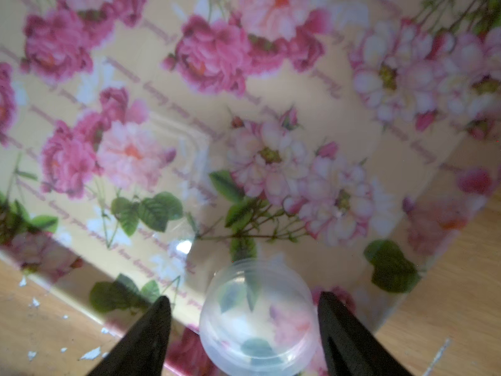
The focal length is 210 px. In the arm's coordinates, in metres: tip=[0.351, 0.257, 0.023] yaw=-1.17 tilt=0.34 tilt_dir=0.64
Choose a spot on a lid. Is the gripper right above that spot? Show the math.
Lid: pixel (258, 321)
Where the gripper would land: (242, 300)
Gap right in the picture: about 0.008 m
Gap up in the picture: about -0.010 m
Picture right, in the arm's axes = (cos(yaw), sin(yaw)) = (cos(-1.17), sin(-1.17)) = (0.390, -0.921)
Picture up, in the arm's axes = (-sin(yaw), cos(yaw)) = (0.921, 0.390)
Move = gap right * picture right + gap up * picture up = 0.008 * (0.390, -0.921) + (-0.010) * (0.921, 0.390) = (-0.006, -0.011) m
New position = tip + move = (0.351, 0.257) + (-0.006, -0.011) = (0.345, 0.246) m
Length of the move = sqrt((-0.006)^2 + (-0.011)^2) = 0.013 m
Lined up (within 0.02 m)? 0.013 < 0.02, so yes
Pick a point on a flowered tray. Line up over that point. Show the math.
Flowered tray: pixel (160, 140)
Where the gripper would land: (242, 300)
Gap right in the picture: about -0.038 m
Gap up in the picture: about 0.069 m
Picture right, in the arm's axes = (cos(yaw), sin(yaw)) = (cos(-1.17), sin(-1.17)) = (0.390, -0.921)
Picture up, in the arm's axes = (-sin(yaw), cos(yaw)) = (0.921, 0.390)
Move = gap right * picture right + gap up * picture up = -0.038 * (0.390, -0.921) + 0.069 * (0.921, 0.390) = (0.049, 0.062) m
New position = tip + move = (0.351, 0.257) + (0.049, 0.062) = (0.400, 0.319) m
Length of the move = sqrt(0.049^2 + 0.062^2) = 0.079 m
Lined up to begin with (within 0.02 m)? 0.079 >= 0.02, so no
